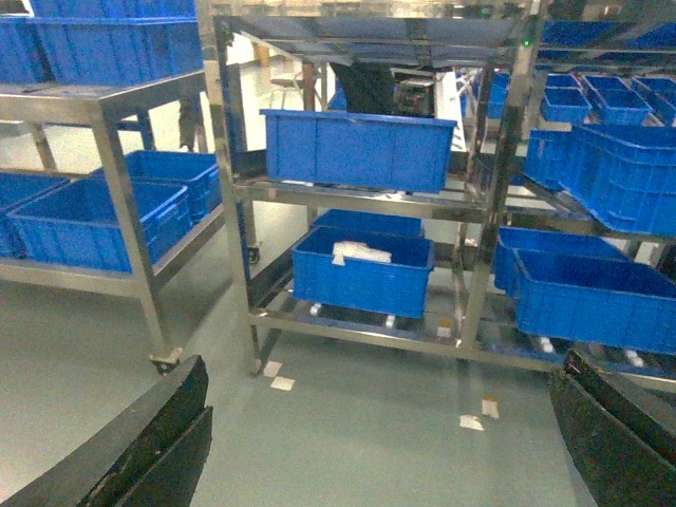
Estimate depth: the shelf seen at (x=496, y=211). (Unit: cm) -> roughly 96.1 cm
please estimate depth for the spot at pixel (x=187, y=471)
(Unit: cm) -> roughly 9.1 cm
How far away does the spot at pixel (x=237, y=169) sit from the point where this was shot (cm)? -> roughly 111.5 cm
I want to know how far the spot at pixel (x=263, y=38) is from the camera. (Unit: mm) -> roughly 1143 mm
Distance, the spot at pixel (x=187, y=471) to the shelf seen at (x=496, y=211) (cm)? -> roughly 95.9 cm
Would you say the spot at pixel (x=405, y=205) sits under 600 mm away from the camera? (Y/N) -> N
